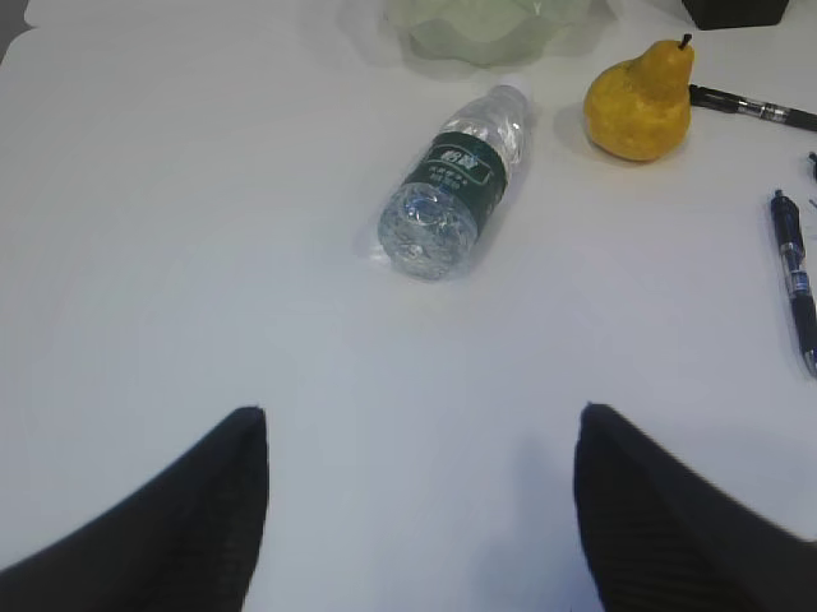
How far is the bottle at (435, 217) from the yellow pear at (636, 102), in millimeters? 171
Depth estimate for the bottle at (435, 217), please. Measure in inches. 15
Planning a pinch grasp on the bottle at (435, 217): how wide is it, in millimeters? 58
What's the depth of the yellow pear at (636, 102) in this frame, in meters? 0.43
